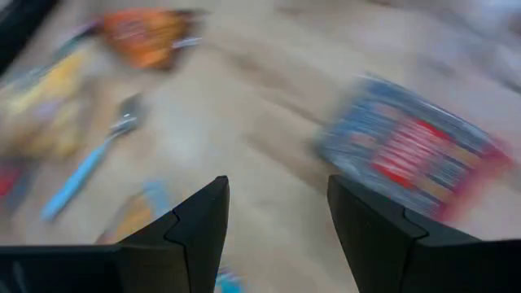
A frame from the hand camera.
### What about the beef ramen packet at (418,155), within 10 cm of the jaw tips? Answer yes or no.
yes

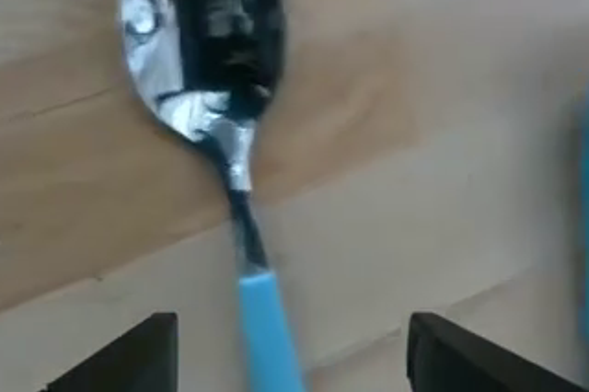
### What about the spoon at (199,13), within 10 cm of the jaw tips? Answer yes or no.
yes

